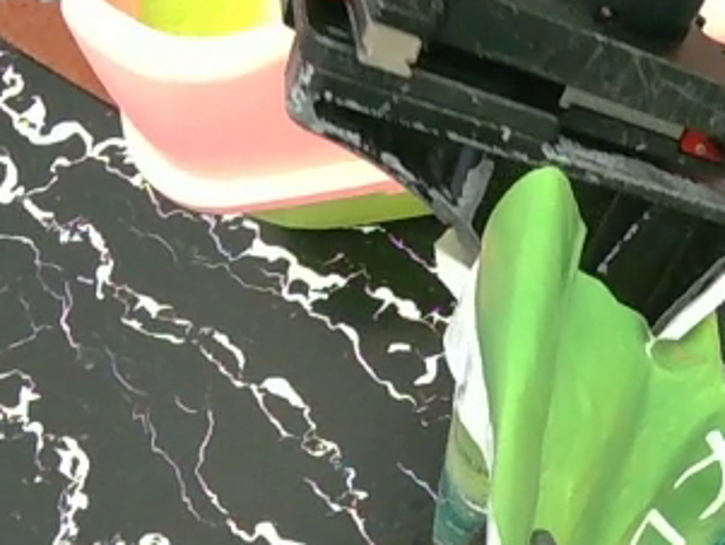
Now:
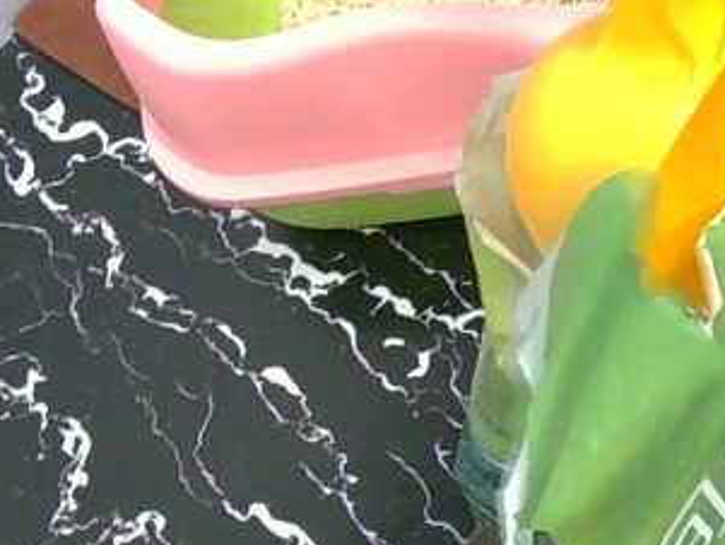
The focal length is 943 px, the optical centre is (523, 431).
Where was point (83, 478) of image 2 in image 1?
[82, 500]
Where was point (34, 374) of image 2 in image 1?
[27, 393]
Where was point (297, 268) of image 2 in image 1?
[294, 272]
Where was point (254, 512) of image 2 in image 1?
[260, 532]
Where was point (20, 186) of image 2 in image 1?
[3, 194]
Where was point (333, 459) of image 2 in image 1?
[341, 474]
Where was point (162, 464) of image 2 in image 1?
[163, 483]
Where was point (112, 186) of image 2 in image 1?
[97, 191]
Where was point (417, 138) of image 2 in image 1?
hidden
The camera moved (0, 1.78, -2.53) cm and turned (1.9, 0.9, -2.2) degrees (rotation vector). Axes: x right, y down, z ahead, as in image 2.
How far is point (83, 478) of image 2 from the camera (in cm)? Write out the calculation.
In image 1: (82, 500)
Lens distortion: small
Without the rotation = (82, 500) rotated by (-1.9, -0.9, 2.2) degrees = (60, 515)
Shift in y = 515 − 478 = 37 px
Pixels from centre = 515 − 431 = 84 px
Depth = (focal length × move down − pixels from centre × move ahead) ÷ shift = (943 × 1.78 − 84 × (-2.53)) ÷ 37 = (1678.54 − (-212.52)) ÷ 37 = 1891.06 ÷ 37 = 51.1 cm
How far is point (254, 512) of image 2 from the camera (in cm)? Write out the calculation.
In image 1: (260, 532)
Lens distortion: small
Without the rotation = (260, 532) rotated by (-1.9, -0.9, 2.2) degrees = (239, 554)
Shift in y = 554 − 512 = 42 px
Pixels from centre = 554 − 431 = 123 px
Depth = (focal length × move down − pixels from centre × move ahead) ÷ shift = (943 × 1.78 − 123 × (-2.53)) ÷ 42 = (1678.54 − (-311.19)) ÷ 42 = 1989.73 ÷ 42 = 47.4 cm
